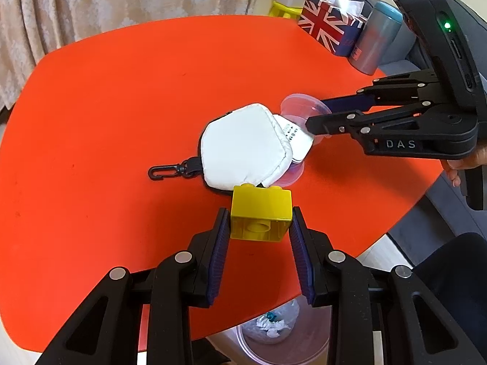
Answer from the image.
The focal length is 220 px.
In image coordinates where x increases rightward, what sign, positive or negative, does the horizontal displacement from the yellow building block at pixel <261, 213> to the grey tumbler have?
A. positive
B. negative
A. positive

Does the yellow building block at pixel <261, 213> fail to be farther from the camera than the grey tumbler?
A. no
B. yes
B. yes

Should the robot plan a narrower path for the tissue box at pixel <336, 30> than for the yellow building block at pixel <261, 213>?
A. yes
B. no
B. no

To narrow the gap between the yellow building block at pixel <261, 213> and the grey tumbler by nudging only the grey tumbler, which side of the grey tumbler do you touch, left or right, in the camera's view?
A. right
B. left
A. right

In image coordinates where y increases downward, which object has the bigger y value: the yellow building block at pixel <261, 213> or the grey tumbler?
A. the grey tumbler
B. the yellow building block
B. the yellow building block

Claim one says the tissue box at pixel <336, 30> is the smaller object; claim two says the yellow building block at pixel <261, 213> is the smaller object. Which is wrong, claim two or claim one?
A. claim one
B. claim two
A. claim one

